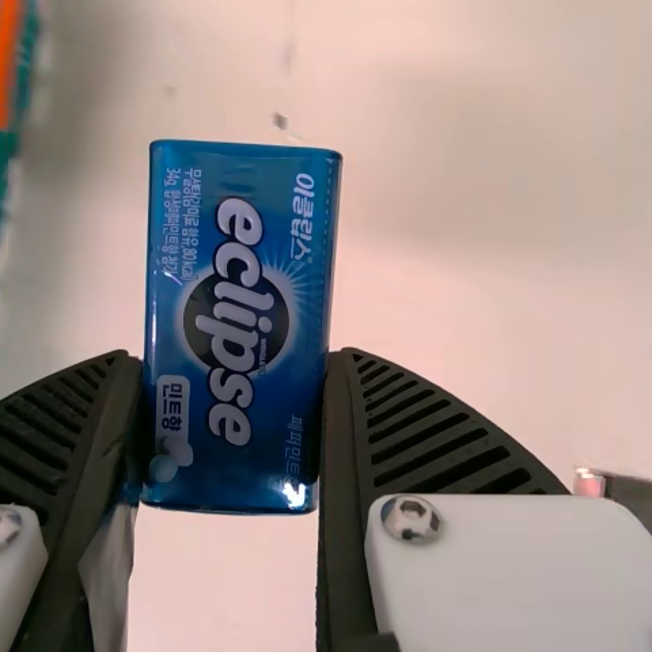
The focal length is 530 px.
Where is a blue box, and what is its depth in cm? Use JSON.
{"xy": [243, 213], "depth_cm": 10.6}
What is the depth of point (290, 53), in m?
0.27
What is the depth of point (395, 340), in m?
0.27
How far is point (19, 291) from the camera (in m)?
0.26
